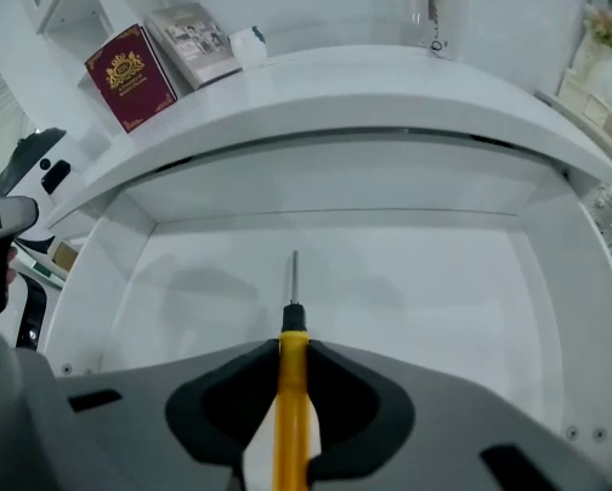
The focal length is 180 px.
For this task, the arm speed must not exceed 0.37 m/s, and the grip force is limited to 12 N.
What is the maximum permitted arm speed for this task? 0.37 m/s
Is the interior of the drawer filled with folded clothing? No, it is not.
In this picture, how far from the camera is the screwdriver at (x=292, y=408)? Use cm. It's 8.5 centimetres away.
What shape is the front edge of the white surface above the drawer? A curved arc
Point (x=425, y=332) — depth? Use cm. Point (x=425, y=332) sits about 13.6 centimetres away.
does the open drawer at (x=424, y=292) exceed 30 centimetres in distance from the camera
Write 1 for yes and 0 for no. 0
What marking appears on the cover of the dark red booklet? The cover bears an ornate gold crest with gold lettering beneath it.
